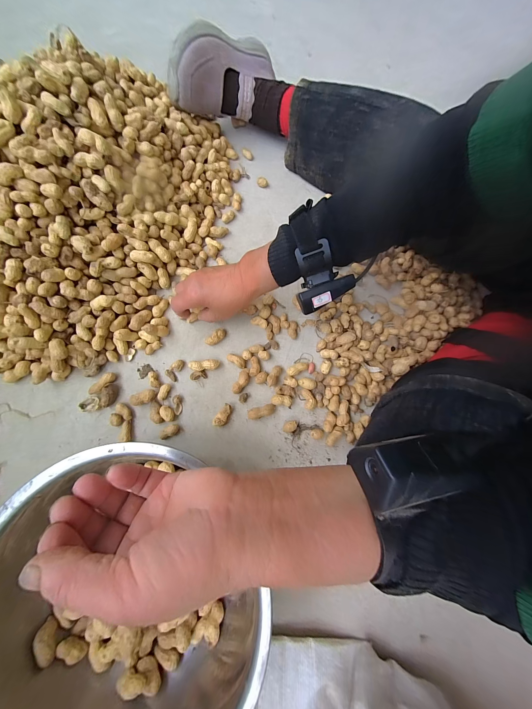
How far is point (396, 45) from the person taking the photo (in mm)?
655

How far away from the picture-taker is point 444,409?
227 millimetres

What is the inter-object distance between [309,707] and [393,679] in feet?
0.289

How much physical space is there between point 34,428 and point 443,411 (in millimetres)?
486

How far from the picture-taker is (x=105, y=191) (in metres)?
0.320

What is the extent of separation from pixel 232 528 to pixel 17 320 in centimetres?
38.1

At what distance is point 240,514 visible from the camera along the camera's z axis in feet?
0.415

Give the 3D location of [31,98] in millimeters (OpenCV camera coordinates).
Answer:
(-282, -308, 286)

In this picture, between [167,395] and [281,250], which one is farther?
[167,395]

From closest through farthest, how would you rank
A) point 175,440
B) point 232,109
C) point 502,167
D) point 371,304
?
1. point 502,167
2. point 175,440
3. point 371,304
4. point 232,109

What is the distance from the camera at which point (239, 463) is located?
12.32 inches

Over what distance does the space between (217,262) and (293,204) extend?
19.1cm

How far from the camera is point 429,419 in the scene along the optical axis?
22.4 cm

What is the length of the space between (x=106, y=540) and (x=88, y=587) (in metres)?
0.054

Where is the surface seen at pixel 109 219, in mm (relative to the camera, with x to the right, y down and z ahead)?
(-223, -192, 338)

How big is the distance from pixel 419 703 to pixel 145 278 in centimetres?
56.2

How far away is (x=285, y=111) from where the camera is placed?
15.86 inches

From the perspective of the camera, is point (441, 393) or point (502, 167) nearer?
point (502, 167)

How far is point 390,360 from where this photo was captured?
354mm

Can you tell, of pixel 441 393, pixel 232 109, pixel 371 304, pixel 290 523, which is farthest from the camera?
pixel 232 109

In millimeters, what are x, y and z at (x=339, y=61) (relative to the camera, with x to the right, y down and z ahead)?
(185, -741, 600)

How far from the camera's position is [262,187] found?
449mm

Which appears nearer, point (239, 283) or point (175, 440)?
point (239, 283)
